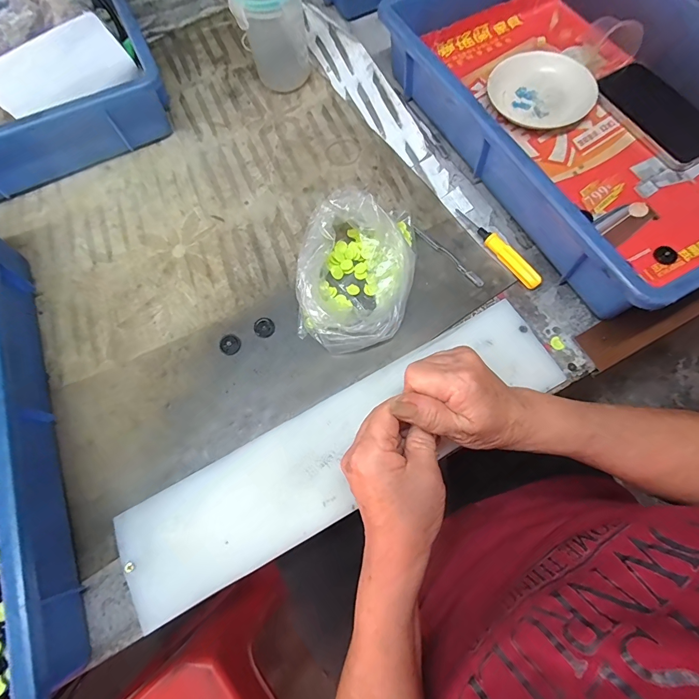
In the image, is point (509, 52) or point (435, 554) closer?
point (435, 554)

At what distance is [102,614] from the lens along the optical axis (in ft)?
1.012

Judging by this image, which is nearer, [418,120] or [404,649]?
[404,649]

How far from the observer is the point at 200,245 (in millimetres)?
425

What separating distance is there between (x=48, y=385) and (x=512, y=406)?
0.418 metres

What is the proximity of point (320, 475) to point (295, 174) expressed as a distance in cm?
33.4

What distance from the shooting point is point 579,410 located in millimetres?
294

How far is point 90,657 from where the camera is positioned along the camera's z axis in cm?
29.9

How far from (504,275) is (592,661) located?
12.01 inches

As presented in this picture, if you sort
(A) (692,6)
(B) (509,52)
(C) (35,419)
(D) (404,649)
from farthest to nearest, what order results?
(B) (509,52)
(A) (692,6)
(C) (35,419)
(D) (404,649)

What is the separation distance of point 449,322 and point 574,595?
0.759ft

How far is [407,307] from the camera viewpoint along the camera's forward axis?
1.268 ft

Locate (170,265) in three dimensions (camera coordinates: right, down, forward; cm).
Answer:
(-19.3, -9.1, 41.8)

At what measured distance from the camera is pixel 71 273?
0.419 meters

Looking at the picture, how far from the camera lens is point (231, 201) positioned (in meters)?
0.442

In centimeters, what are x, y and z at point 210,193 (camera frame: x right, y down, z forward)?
(-16.0, -18.0, 44.7)

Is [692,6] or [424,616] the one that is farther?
[692,6]

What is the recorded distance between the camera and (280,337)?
0.385 meters

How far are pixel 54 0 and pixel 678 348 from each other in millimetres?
1305

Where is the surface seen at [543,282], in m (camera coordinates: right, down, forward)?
(0.195, -0.067, 0.388)

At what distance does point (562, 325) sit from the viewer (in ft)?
1.220

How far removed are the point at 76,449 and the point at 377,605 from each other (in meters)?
0.297

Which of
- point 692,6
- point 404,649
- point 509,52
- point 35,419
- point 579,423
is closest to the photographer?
point 404,649
